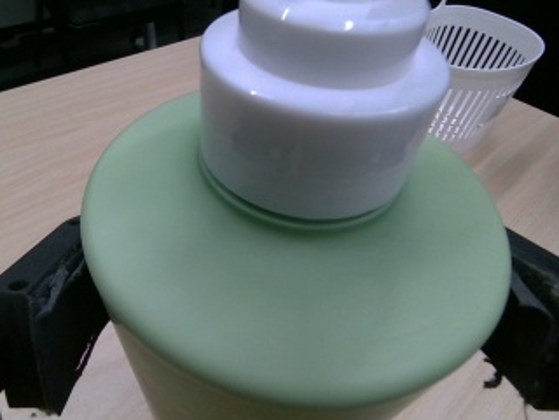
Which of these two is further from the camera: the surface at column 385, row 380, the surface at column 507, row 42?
The surface at column 507, row 42
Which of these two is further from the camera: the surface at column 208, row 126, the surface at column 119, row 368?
The surface at column 119, row 368
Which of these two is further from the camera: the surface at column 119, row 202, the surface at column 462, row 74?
The surface at column 462, row 74
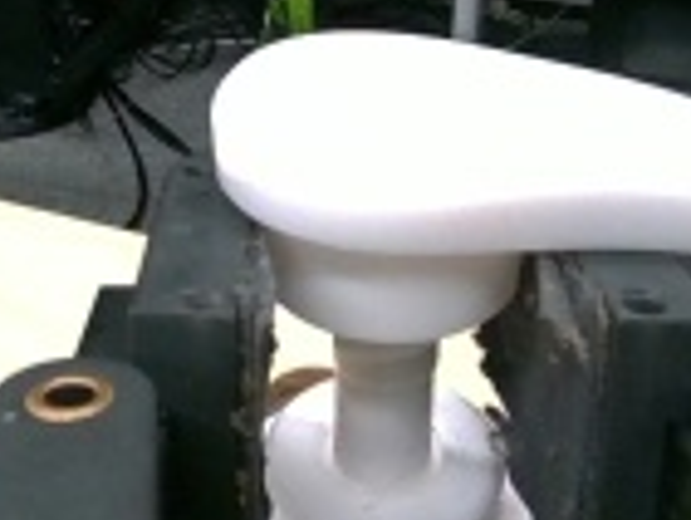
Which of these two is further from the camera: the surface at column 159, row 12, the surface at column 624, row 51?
The surface at column 159, row 12
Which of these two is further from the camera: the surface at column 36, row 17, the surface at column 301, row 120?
The surface at column 36, row 17
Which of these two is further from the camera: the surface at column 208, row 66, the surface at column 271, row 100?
The surface at column 208, row 66
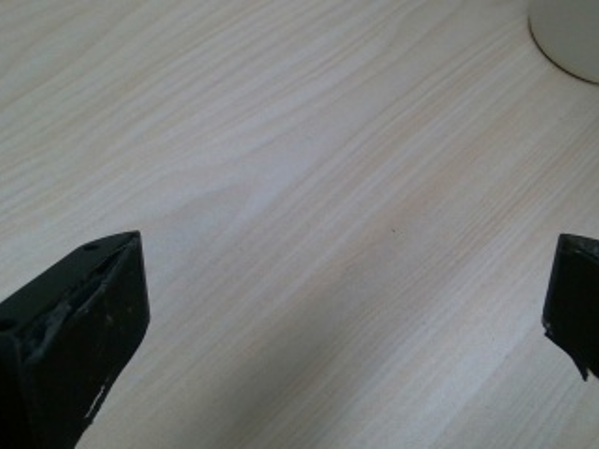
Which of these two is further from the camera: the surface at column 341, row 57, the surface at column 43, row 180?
The surface at column 341, row 57
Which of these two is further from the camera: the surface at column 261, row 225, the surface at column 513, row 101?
The surface at column 513, row 101
